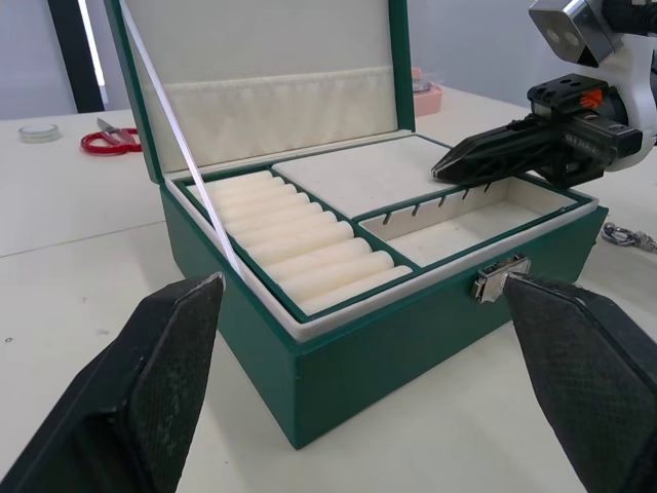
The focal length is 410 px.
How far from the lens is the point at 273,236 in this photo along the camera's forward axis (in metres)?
0.22

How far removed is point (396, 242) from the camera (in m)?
0.25

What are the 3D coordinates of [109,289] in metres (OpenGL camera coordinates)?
(-0.141, -0.028, -0.258)

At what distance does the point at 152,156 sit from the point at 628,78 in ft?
0.94

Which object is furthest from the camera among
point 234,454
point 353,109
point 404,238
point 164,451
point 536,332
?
point 353,109

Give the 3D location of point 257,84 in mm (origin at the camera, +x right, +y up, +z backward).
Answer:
(-52, 117, -292)

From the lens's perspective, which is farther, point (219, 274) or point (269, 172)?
point (269, 172)

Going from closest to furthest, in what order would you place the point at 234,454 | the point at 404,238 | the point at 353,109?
the point at 234,454 < the point at 404,238 < the point at 353,109

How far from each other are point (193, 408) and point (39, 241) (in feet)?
0.97

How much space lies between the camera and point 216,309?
0.316 feet

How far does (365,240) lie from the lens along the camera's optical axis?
0.731ft

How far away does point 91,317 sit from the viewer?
236mm

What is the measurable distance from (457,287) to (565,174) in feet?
0.46

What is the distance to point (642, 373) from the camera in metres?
0.06

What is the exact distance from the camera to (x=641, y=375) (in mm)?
60

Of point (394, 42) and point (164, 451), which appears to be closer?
point (164, 451)

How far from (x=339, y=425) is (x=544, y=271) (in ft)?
0.50

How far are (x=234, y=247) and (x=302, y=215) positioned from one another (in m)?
0.05

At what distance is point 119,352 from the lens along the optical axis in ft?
0.21

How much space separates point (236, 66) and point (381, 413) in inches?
9.47

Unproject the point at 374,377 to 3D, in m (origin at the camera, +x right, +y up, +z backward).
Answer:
(0.020, -0.059, -0.181)

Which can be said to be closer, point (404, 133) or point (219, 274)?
point (219, 274)

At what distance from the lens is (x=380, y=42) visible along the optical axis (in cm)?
34.5
